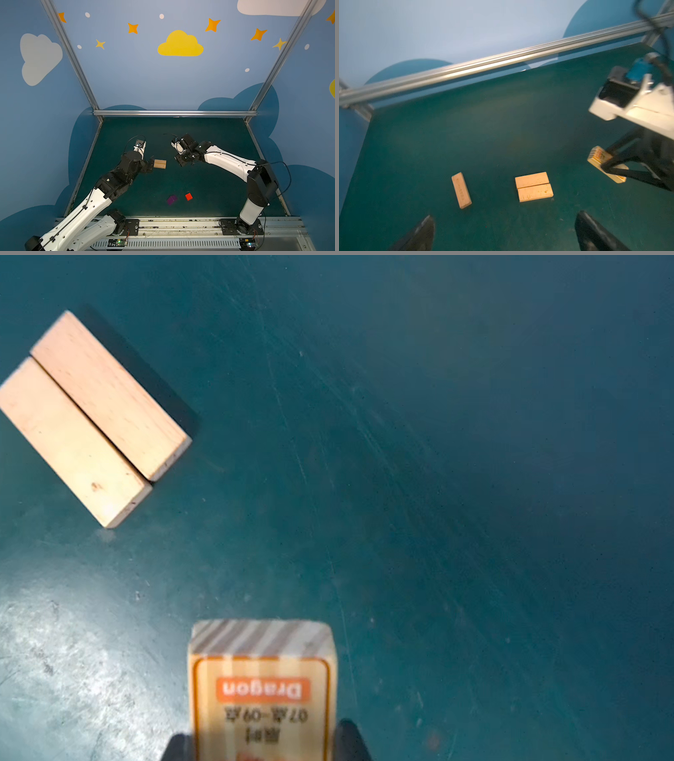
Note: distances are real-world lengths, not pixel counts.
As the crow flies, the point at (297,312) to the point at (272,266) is 2.3 cm.
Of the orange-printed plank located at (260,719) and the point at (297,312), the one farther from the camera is the point at (297,312).
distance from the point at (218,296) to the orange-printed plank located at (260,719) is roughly 17.9 cm
